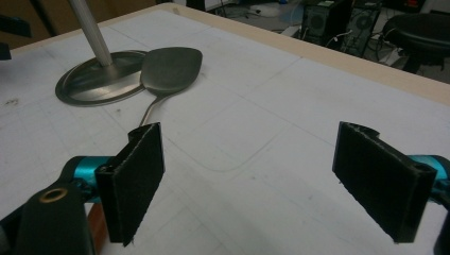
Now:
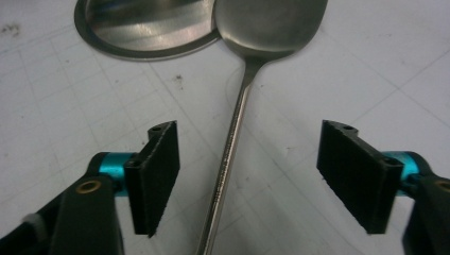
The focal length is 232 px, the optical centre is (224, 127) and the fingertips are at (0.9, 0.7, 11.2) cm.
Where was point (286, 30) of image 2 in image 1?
[181, 78]
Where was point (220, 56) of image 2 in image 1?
[143, 97]
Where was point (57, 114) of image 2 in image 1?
[41, 138]
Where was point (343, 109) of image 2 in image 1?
[210, 111]
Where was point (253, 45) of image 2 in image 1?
[162, 88]
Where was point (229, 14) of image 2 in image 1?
[149, 75]
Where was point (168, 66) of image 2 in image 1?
[112, 106]
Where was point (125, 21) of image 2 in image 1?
[89, 88]
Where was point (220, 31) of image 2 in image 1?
[143, 84]
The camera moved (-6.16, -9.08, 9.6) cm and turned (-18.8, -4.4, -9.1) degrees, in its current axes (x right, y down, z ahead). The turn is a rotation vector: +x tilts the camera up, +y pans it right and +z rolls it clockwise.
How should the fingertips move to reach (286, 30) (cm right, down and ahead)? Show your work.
Match in image 1: (181, 78)
Lens distortion: small
Without the rotation = (181, 78) rotated by (18.8, 4.4, 9.1) degrees = (210, -15)
Parallax in x = 210 - 286 = -76 px
Pixels from centre = 210 - 224 = -14 px
Depth = (focal length * move right - pixels from centre * move ahead) / parallax = (232 * (-6.16) - (-14) * 9.6) / (-76) = (-1429.12 - (-134.4)) / (-76) = -1294.72 / (-76) = 17.0 cm
Right of the camera = (x - centre x) * depth / focal length = (286 - 224) * 17.0 / 232 = 4.5 cm
Down from the camera = (y - centre y) * depth / focal length = (30 - 127) * 17.0 / 232 = -7.1 cm
From the fingertips = (right, down, depth) - fingertips = (4.5, -7.1, 17.0) - (0.9, 0.7, 11.2) = (3.6, -7.8, 5.8) cm
Between the fingers? no
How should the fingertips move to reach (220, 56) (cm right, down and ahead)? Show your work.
Match in image 1: (143, 97)
Lens distortion: small
Without the rotation = (143, 97) rotated by (18.8, 4.4, 9.1) degrees = (167, 2)
Parallax in y = 2 - 56 = -54 px
Pixels from centre = 2 - 127 = -125 px
Depth = (focal length * move down - pixels from centre * move ahead) / parallax = (232 * (-9.08) - (-125) * 9.6) / (-54) = (-2106.56 - (-1200)) / (-54) = -906.56 / (-54) = 16.8 cm
Right of the camera = (x - centre x) * depth / focal length = (220 - 224) * 16.8 / 232 = -0.3 cm
Down from the camera = (y - centre y) * depth / focal length = (56 - 127) * 16.8 / 232 = -5.1 cm
From the fingertips = (right, down, depth) - fingertips = (-0.3, -5.1, 16.8) - (0.9, 0.7, 11.2) = (-1.2, -5.8, 5.6) cm
Between the fingers? no
